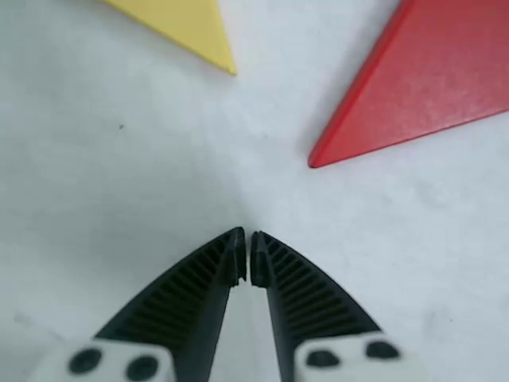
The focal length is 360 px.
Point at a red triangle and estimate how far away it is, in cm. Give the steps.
Pixel: (429, 79)
Opposite edges: (389, 19), (424, 134)
Apparent size = √((424 − 389)² + (134 − 19)²) = 120 px
True size ≈ 3.3 cm
Depth = focal length × true size ÷ apparent size = 360 × 3.3 ÷ 120 = 9.9 cm
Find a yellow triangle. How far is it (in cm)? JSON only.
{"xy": [184, 24], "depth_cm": 9.2}
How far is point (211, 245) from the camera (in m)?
0.113
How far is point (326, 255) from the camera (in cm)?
12.6
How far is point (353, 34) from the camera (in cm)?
10.1
